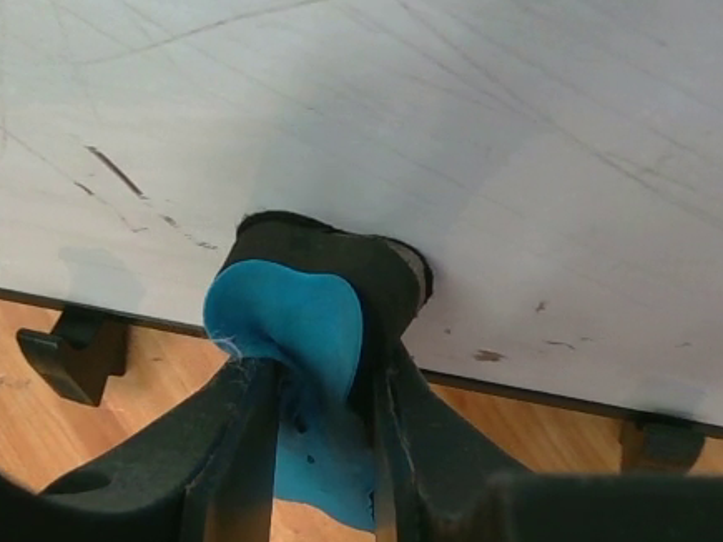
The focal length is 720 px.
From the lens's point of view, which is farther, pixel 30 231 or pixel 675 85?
pixel 30 231

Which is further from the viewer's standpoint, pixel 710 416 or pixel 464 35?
pixel 710 416

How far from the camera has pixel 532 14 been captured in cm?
8.5

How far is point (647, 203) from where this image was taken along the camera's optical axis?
0.355ft

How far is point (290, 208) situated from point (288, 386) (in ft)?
0.11

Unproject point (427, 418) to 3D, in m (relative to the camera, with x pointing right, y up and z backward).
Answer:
(0.009, -0.020, -0.098)

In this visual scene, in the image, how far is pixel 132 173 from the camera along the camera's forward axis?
0.13 meters

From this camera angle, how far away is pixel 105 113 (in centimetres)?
11.9

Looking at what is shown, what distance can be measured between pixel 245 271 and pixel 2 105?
2.05 inches

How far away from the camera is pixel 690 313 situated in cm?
13.1

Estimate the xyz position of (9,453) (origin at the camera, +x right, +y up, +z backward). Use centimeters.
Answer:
(-11.0, -5.7, -22.2)

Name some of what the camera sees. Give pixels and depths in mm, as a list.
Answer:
- eraser (288, 326): 118 mm
- small black feet (75, 351): 187 mm

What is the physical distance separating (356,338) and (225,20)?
52 millimetres

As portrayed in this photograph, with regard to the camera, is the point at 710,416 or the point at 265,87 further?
the point at 710,416

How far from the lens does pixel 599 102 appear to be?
0.309ft

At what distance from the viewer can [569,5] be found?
83 mm

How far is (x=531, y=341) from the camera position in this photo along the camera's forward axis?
0.15 m

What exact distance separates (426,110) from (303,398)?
0.05 m
